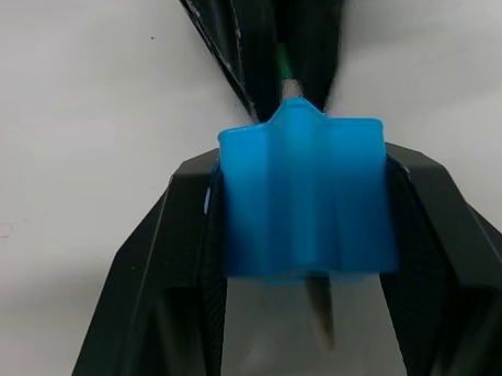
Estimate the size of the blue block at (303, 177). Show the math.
Physical size ≈ 3.1 cm
Edges: (297, 95), (312, 274)
Apparent size = √((312 − 297)² + (274 − 95)²) = 180 px
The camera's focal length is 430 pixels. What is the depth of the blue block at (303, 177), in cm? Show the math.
Distance = focal length × physical size ÷ apparent size = 430 × 3.1 ÷ 180 = 7.4 cm
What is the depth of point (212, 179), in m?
0.08
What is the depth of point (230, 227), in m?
0.08
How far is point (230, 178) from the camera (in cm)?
8.1
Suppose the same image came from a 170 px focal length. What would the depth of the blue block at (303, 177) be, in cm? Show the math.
Distance = focal length × physical size ÷ apparent size = 170 × 3.1 ÷ 180 = 2.9 cm
